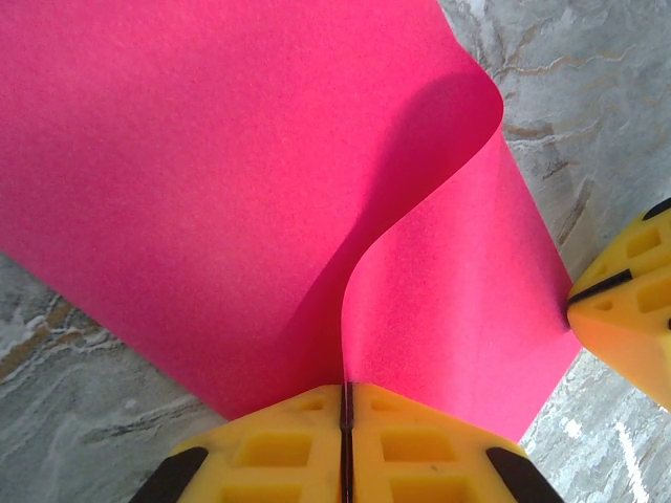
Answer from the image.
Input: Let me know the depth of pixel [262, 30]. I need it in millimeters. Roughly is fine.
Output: 74 millimetres
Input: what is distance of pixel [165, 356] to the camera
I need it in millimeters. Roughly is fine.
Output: 74 millimetres
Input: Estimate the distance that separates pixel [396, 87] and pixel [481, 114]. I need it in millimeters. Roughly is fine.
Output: 27 millimetres
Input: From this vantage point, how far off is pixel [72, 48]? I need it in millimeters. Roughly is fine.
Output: 60 millimetres
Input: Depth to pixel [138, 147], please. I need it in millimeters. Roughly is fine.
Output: 67 millimetres
